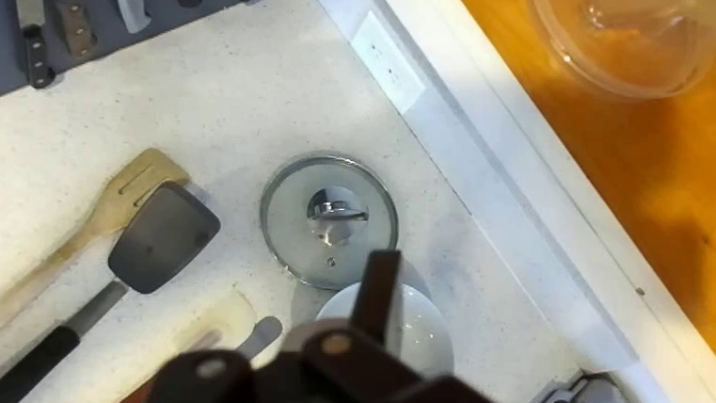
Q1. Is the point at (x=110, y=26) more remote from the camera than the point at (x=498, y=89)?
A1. Yes.

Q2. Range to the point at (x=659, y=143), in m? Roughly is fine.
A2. About 0.35 m.

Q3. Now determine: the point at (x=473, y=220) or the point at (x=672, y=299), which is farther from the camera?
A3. The point at (x=473, y=220).

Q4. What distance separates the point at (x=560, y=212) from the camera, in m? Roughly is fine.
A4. About 0.36 m.

